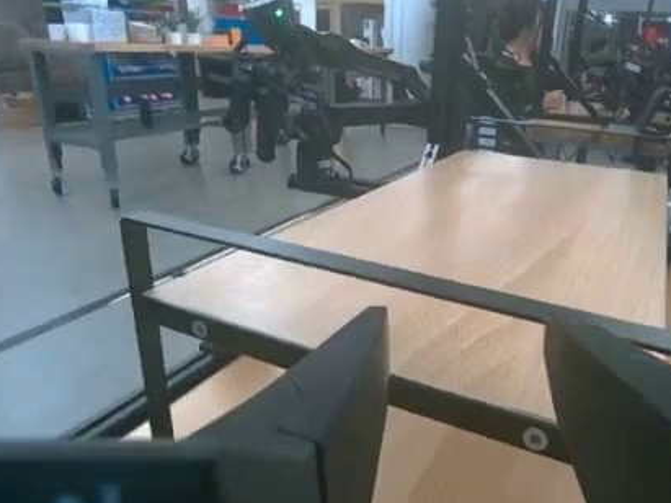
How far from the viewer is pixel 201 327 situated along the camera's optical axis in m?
0.223

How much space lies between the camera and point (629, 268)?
0.262m

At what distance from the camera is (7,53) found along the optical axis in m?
4.046

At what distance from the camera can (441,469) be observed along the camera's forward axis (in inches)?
13.03

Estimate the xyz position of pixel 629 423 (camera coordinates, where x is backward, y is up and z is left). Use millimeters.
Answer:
(-60, -21, -35)

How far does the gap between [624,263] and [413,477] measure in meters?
0.181

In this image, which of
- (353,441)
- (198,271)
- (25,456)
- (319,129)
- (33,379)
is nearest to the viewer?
(25,456)

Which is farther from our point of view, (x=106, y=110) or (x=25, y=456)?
(x=106, y=110)

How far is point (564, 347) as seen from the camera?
0.083 meters

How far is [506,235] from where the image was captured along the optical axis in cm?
31.4

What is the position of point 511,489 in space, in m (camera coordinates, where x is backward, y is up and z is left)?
(-0.311, -0.145, -0.107)

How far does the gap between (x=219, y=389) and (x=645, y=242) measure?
0.318 m

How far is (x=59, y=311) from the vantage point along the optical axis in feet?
6.813

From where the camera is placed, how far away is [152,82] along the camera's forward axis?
11.208 feet

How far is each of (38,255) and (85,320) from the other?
2.246 ft

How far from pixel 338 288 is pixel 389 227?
10.6cm

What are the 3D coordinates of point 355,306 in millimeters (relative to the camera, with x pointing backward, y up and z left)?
(-223, -23, -9)

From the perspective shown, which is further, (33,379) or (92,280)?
(92,280)

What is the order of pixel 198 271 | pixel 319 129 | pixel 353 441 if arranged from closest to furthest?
pixel 353 441 → pixel 198 271 → pixel 319 129

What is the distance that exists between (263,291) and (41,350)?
6.282ft

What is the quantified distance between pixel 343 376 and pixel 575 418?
34 mm

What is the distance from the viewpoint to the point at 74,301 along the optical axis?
2.155 meters

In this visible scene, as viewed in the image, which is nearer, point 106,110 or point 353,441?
point 353,441
